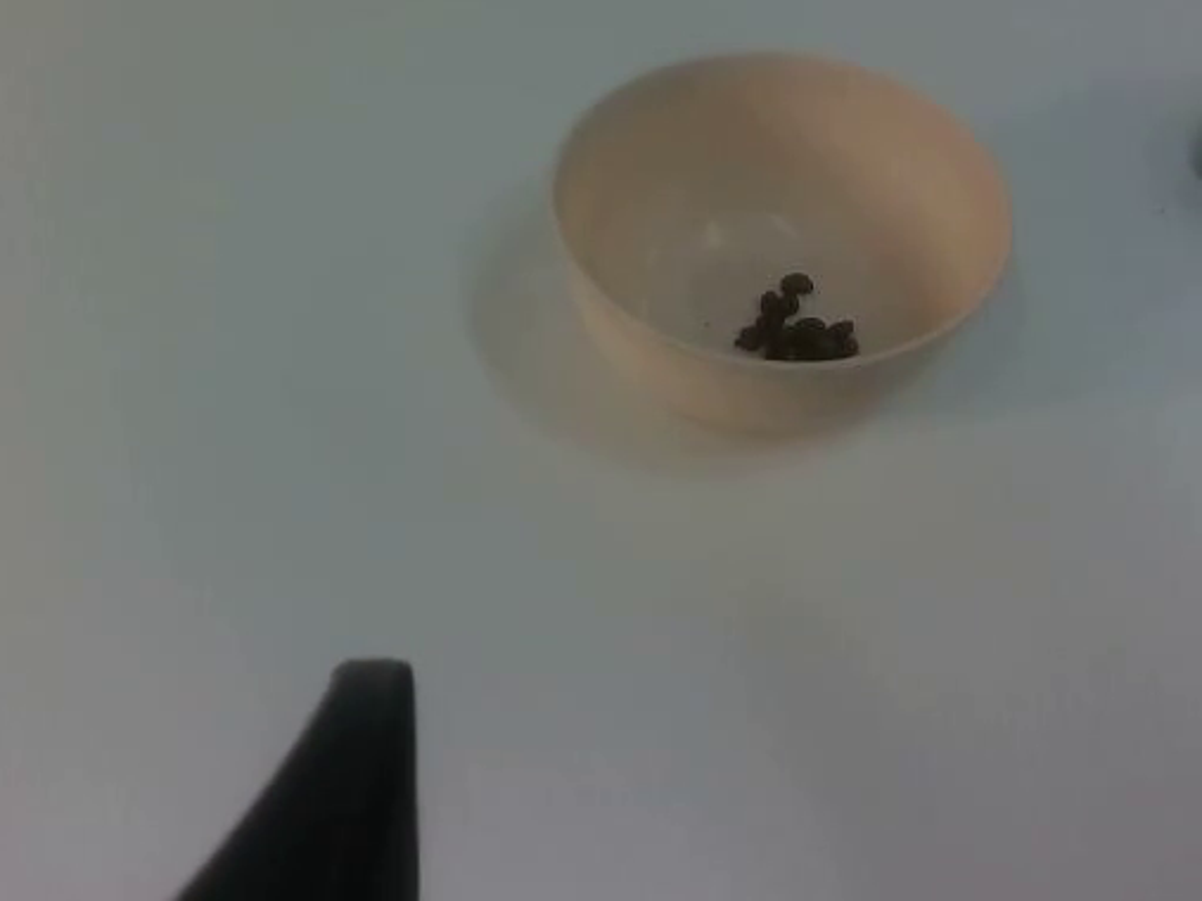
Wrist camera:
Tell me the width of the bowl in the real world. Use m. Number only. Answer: 0.140
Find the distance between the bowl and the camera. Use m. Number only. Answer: 0.540
